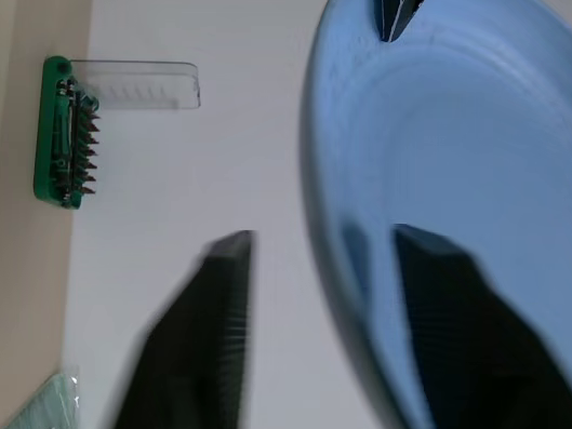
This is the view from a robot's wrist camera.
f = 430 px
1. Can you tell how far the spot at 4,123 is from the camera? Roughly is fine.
Approximately 39 cm.
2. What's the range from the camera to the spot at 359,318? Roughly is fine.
Maybe 8 cm.
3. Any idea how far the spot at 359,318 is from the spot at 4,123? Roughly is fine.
Straight line: 42 cm.
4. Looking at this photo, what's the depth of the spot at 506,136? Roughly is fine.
17 cm from the camera.
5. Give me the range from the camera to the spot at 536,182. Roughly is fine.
Close to 17 cm.
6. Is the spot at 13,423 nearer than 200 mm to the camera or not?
No.
